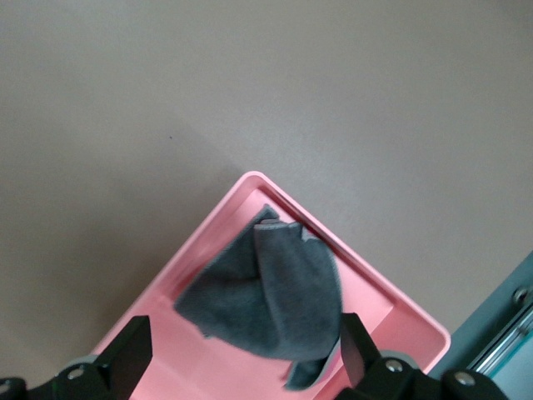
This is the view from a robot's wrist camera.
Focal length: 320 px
Q: Align with the pink bin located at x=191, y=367: left or right?
A: Left
Q: Along the line the hand is pointing, how far ahead of the fingertips does the grey cloth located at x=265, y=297 lie, in m?
A: ~0.194 m
Q: Estimate the left/right move needed to align the gripper with the grey cloth. Answer in m.
A: Right 0.009 m
Q: remaining end effector advance to the pink bin, in m?
A: ~0.209 m
